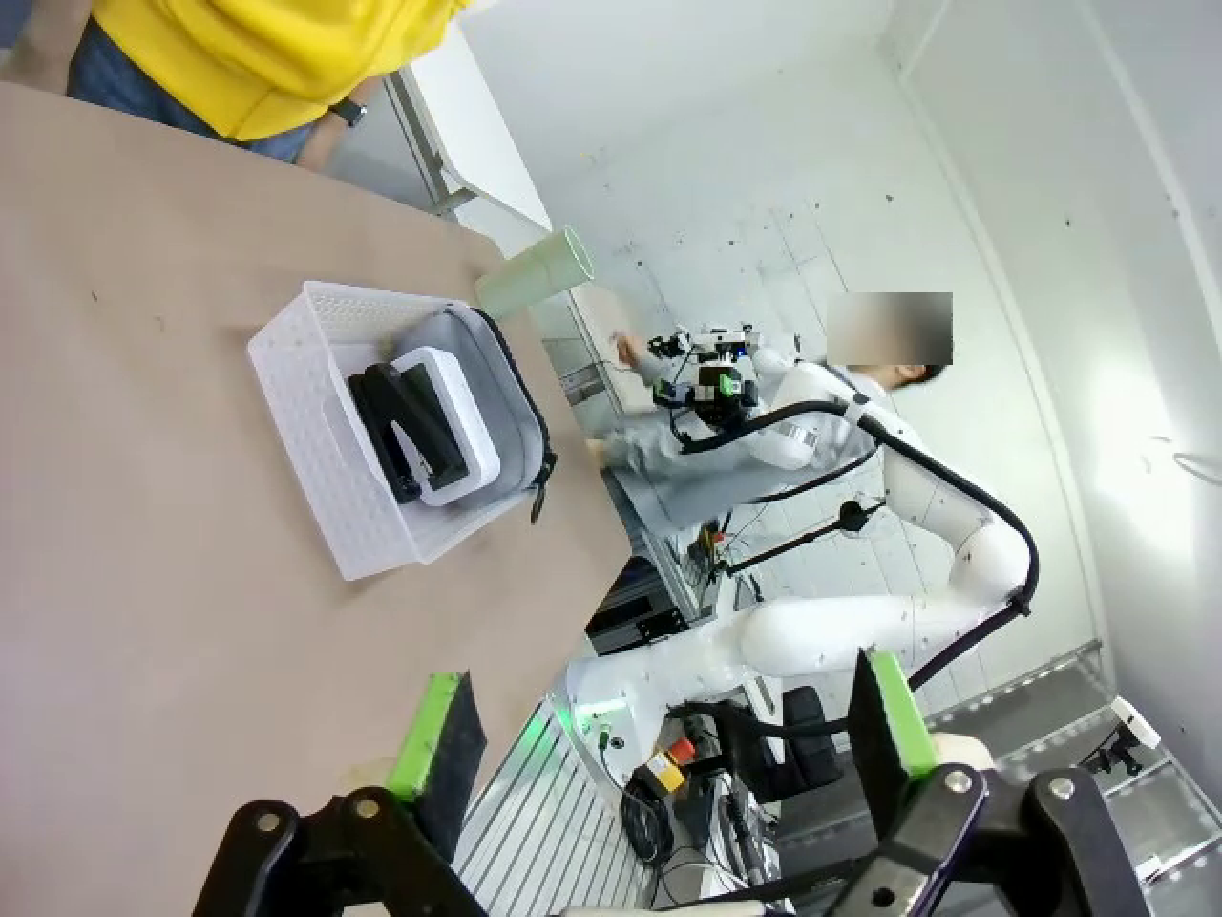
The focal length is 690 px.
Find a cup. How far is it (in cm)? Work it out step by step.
Location: (539, 270)
Endpoints: (518, 254), (542, 300)
Size in pixels = sqrt((542 - 518)^2 + (300 - 254)^2) = 52 px
Actual size ≈ 7.4 cm
Depth = focal length * actual size / size in pixels = 690 * 7.4 / 52 = 98.2 cm
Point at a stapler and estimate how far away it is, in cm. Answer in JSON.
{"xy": [411, 434], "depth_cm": 56.7}
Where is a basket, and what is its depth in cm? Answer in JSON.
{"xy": [331, 503], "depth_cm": 46.6}
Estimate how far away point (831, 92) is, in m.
3.062
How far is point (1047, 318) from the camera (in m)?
2.777
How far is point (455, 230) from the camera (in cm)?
97.6
